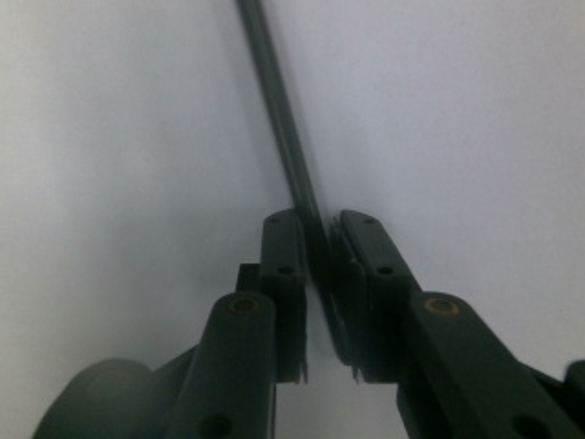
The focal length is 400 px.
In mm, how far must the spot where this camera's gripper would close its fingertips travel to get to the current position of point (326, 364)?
37

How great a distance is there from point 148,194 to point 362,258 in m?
0.061

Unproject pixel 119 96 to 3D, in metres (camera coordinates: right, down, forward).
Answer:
(-0.044, -0.031, 0.099)

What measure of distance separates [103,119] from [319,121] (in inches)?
2.18

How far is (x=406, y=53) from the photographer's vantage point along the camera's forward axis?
97 millimetres

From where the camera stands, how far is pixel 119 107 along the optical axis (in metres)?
0.100

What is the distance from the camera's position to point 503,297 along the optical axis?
0.366ft

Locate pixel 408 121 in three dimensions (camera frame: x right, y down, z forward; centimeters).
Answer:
(2.9, -2.5, 10.1)

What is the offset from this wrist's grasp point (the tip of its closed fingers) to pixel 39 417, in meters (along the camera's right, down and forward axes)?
(-0.085, 0.056, 0.009)

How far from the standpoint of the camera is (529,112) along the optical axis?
0.329 feet

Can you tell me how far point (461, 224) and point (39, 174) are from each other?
0.114 metres

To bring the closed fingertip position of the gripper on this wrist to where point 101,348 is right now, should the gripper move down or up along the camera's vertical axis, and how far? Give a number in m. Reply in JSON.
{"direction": "down", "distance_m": 0.032}

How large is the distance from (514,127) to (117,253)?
0.110m

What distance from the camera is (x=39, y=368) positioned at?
4.61 inches

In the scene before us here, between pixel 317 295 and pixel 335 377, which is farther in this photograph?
pixel 335 377

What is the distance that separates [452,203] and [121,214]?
89mm

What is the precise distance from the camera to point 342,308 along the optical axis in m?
0.085

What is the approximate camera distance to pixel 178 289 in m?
0.111

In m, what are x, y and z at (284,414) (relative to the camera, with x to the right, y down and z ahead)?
(-0.002, 0.059, 0.121)

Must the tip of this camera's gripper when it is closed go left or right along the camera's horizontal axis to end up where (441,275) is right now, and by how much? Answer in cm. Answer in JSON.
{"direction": "right", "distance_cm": 3.5}

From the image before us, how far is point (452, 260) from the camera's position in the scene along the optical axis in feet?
0.359

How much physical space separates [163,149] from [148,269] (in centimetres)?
3.4

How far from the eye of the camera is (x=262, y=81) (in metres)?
0.098
